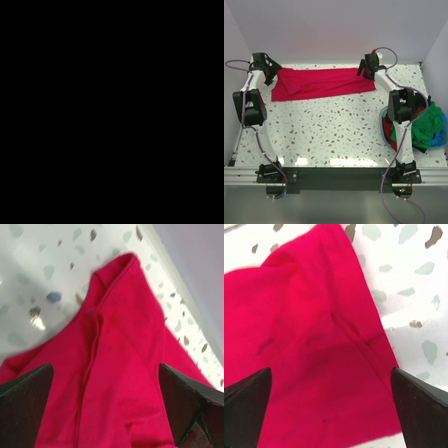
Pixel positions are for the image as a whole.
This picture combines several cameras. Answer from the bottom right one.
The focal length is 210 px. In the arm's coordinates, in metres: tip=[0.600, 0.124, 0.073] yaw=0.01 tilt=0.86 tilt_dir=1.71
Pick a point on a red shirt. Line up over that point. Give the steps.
Red shirt: at (296, 345)
Going straight down, the gripper lands at: (338, 366)
Offset right in the image ≈ -0.040 m
Offset up in the image ≈ 0.019 m
Image right, in the arm's axes = (cos(yaw), sin(yaw)) = (cos(0.01), sin(0.01)) = (1.000, 0.010)
Image up, in the arm's axes = (-sin(yaw), cos(yaw)) = (-0.010, 1.000)
Move = offset right · image right + offset up · image up = -0.040 · (1.000, 0.010) + 0.019 · (-0.010, 1.000) = (-0.040, 0.019) m
Goal = tip + move = (0.600, 0.124) + (-0.040, 0.019) = (0.560, 0.143) m
Length of the move = √((-0.040)² + 0.019²) = 0.044 m
Lined up before moving (within 0.02 m)? 0.044 ≥ 0.02, so no
